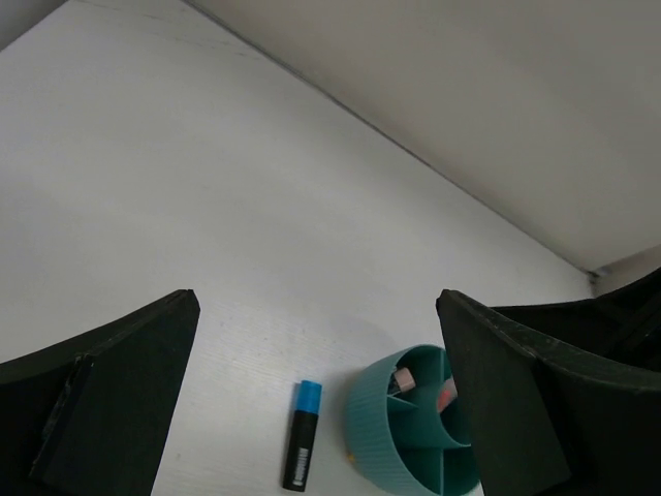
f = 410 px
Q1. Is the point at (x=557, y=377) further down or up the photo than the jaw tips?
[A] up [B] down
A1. [B] down

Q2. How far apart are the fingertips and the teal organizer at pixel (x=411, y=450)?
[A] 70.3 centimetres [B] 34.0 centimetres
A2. [B] 34.0 centimetres

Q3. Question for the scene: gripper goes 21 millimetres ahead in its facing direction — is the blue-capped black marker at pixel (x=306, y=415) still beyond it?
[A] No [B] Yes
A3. [B] Yes

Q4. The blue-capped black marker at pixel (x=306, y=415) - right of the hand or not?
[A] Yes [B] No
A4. [B] No

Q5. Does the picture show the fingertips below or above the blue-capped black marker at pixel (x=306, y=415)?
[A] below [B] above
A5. [B] above

